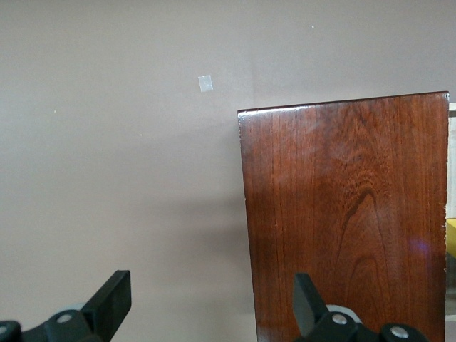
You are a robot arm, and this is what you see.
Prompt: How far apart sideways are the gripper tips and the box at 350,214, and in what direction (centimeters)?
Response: Close to 16.4 cm right.

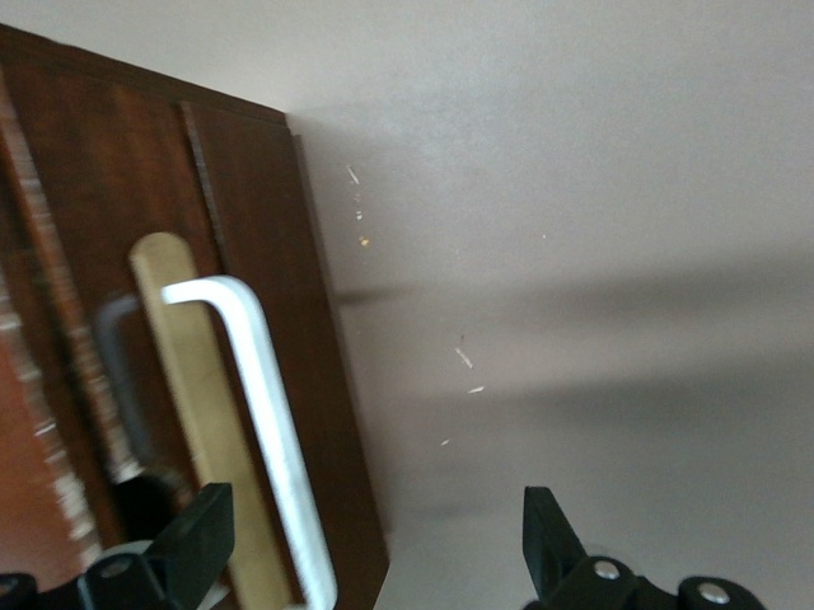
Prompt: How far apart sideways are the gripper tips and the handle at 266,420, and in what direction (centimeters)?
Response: Close to 4.6 cm left.

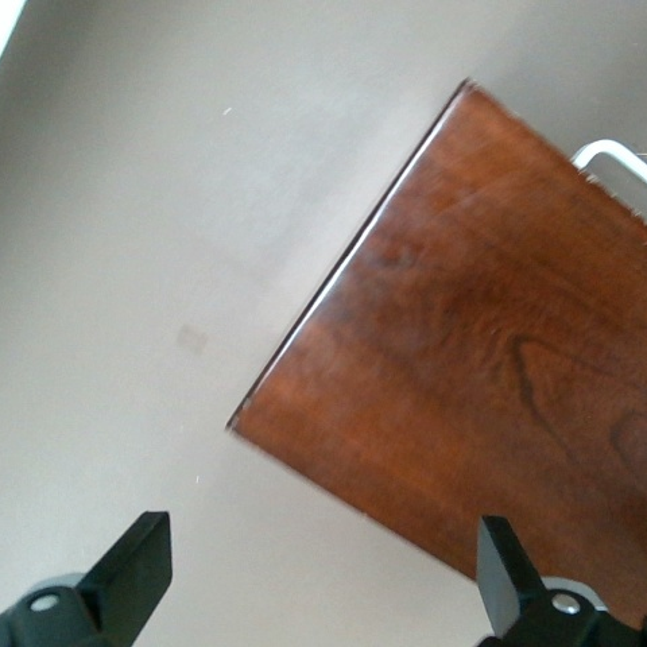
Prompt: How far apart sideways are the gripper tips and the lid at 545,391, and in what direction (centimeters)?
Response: Close to 12.6 cm right.

